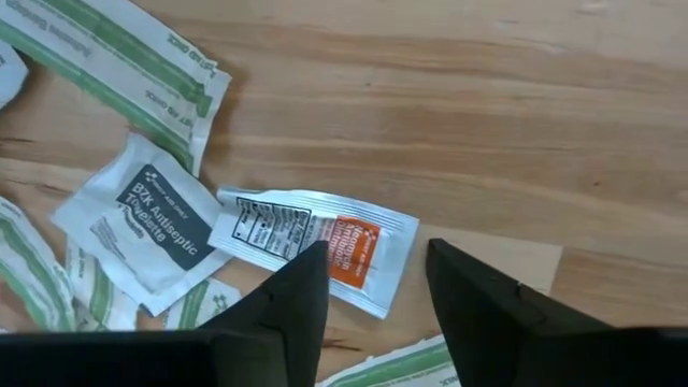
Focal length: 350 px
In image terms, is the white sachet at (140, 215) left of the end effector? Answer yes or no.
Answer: yes
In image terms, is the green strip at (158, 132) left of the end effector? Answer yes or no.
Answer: yes
